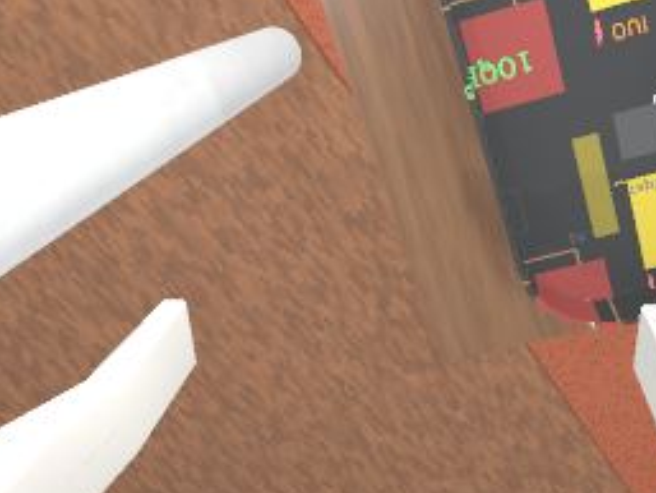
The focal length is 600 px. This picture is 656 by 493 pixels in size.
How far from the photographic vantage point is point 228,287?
1218 millimetres

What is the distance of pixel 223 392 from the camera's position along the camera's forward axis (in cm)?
133.1

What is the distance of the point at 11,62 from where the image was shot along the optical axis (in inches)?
43.27

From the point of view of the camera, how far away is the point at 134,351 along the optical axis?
121mm

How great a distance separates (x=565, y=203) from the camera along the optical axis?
0.263m

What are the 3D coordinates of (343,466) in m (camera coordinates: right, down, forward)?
(0.049, 0.455, 1.362)

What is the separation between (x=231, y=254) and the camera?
1184mm

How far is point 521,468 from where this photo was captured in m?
1.282

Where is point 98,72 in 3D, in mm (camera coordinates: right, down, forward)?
(-376, -300, 1076)

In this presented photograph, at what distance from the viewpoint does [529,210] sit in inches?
10.57

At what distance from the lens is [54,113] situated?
0.464 meters
